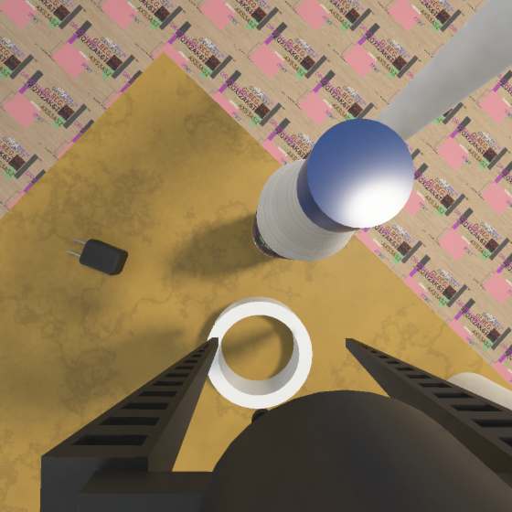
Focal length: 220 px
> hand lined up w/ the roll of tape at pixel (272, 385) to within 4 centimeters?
no
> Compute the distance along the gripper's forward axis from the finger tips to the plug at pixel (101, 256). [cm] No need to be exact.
5
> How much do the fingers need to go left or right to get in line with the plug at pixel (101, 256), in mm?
162 left
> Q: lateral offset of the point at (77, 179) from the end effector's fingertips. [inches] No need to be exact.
8 left
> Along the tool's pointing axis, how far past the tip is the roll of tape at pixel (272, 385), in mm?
62
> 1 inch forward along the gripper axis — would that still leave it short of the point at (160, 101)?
yes
